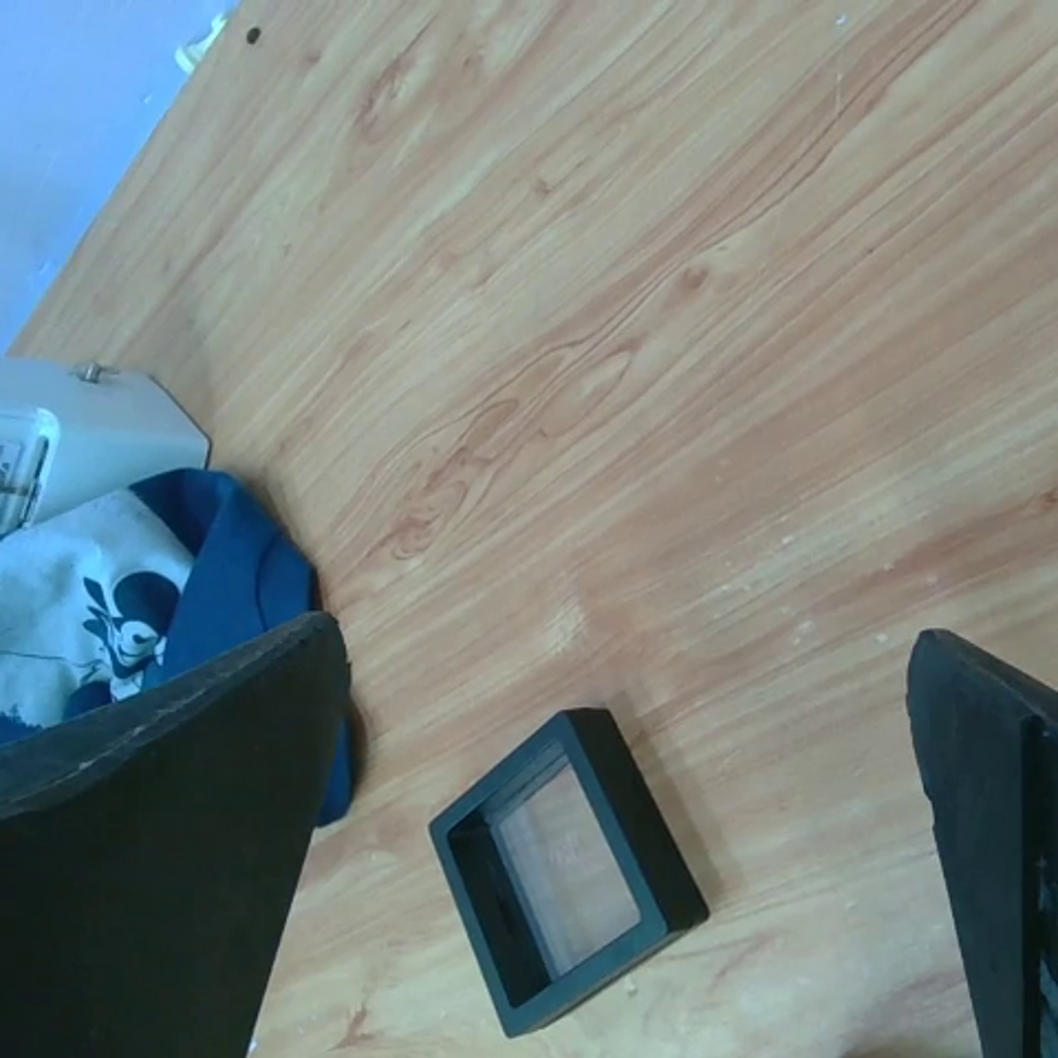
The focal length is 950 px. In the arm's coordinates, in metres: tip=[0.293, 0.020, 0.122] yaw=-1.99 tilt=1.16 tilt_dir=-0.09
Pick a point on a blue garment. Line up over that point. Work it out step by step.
Blue garment: pixel (89, 605)
Spot straight below the gripper: (908, 655)
Offset right in the picture ~ -0.360 m
Offset up in the picture ~ 0.031 m
Picture right, in the arm's axes = (cos(yaw), sin(yaw)) = (cos(-1.99), sin(-1.99)) = (-0.407, -0.913)
Picture up, in the arm's axes = (-sin(yaw), cos(yaw)) = (0.913, -0.407)
Move = offset right * picture right + offset up * picture up = -0.360 * (-0.407, -0.913) + 0.031 * (0.913, -0.407) = (0.175, 0.316) m
Goal = tip + move = (0.293, 0.020) + (0.175, 0.316) = (0.468, 0.336) m
Length of the move = sqrt(0.175**2 + 0.316**2) = 0.361 m
Lined up before moving (within 0.02 m)? 0.361 >= 0.02, so no
